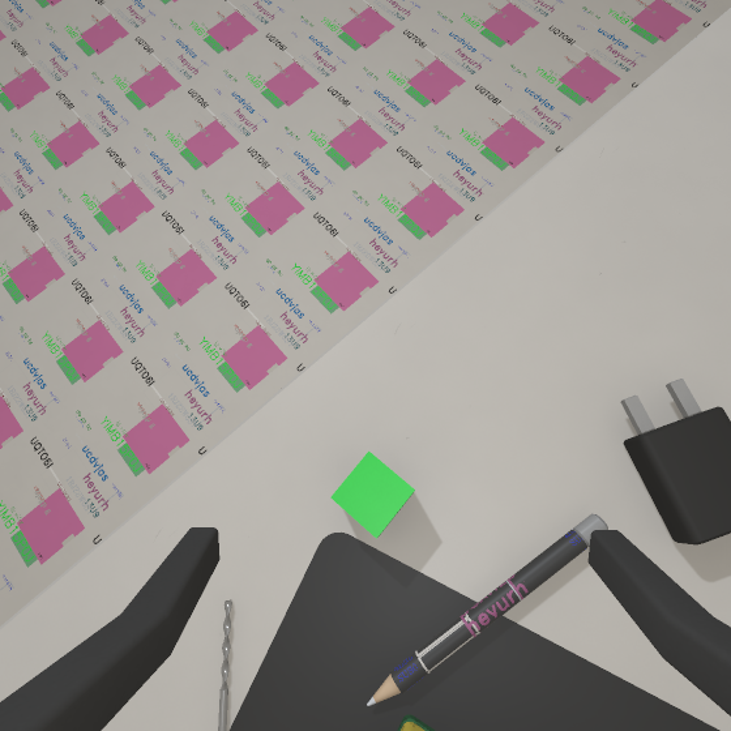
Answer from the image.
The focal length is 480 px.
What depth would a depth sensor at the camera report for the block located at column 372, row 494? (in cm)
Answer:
~20.0 centimetres
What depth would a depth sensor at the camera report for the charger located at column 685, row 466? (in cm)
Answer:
~19.8 centimetres
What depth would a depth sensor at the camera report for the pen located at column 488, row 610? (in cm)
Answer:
~19.8 centimetres
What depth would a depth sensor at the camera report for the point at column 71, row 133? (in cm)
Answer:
~125.8 centimetres
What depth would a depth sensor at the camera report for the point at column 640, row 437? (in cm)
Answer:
~20.4 centimetres
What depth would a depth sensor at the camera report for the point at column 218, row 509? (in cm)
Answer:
~22.8 centimetres
